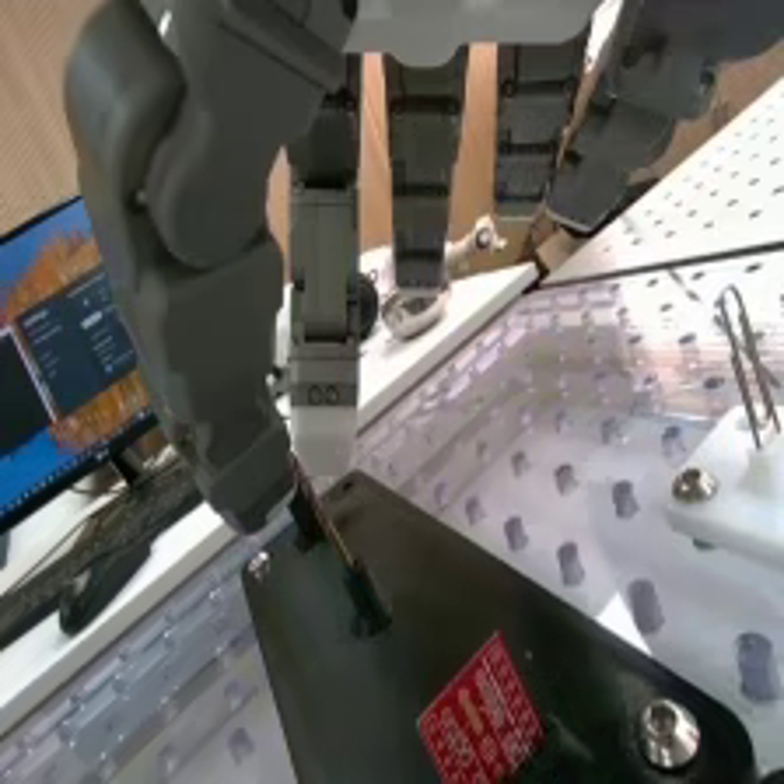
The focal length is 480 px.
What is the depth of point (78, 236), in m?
0.80
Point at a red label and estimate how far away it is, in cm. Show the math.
Pixel: (484, 726)
Opposite edges: (425, 743), (525, 693)
Size in pixels = √((525 - 425)² + (743 - 693)²) = 112 px
Physical size ≈ 2.0 cm
Depth = focal length · physical size / size in pixels = 480 · 2.0 / 112 = 8.6 cm
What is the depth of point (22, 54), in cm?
208.3
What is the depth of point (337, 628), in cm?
15.2
